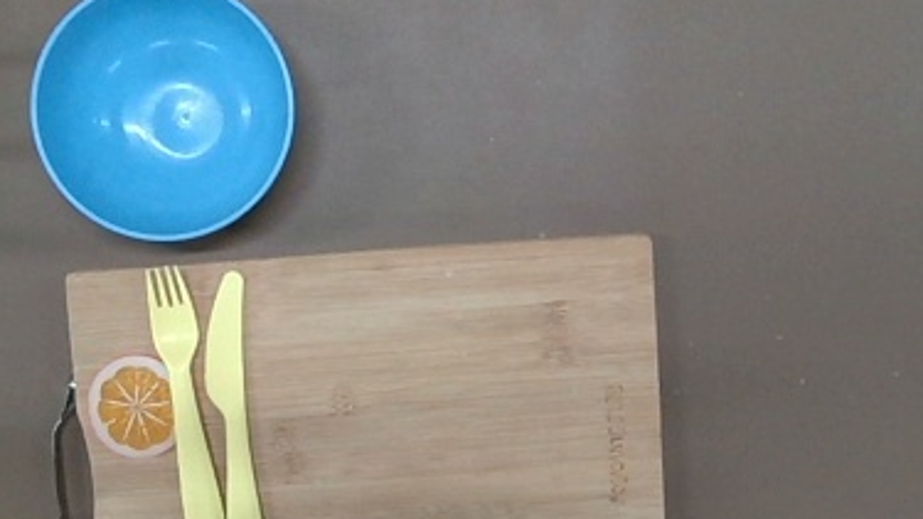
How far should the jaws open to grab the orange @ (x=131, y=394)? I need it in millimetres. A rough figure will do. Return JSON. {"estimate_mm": 46}
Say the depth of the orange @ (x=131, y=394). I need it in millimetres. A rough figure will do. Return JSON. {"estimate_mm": 533}
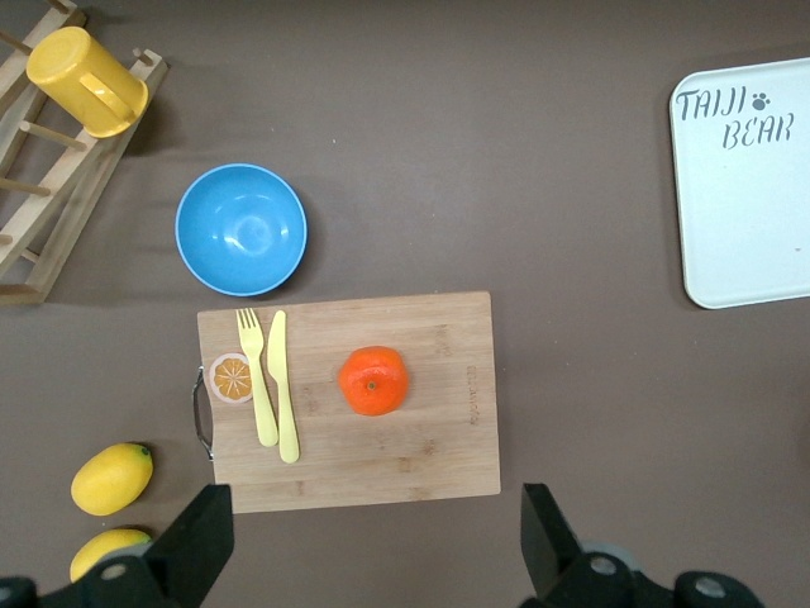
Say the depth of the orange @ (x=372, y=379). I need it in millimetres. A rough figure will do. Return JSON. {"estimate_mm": 494}
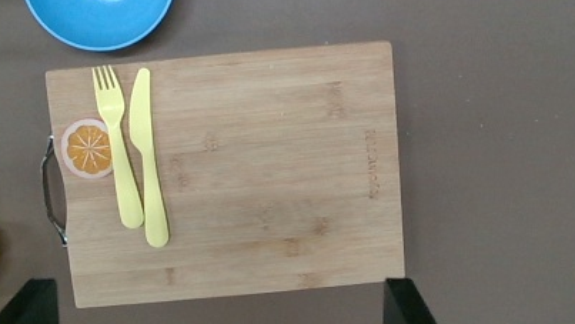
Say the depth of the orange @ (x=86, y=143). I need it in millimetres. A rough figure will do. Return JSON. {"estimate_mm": 525}
